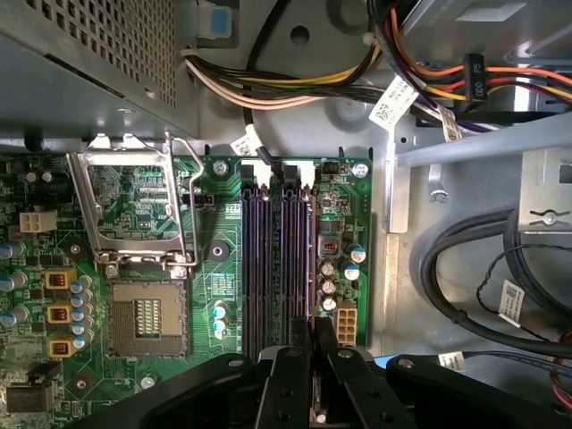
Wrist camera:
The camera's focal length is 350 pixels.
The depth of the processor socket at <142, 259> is 18 cm.
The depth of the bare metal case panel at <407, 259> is 20 cm.
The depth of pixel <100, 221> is 18 cm.
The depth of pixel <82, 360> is 19 cm.
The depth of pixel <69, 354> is 18 cm.
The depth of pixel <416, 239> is 20 cm.
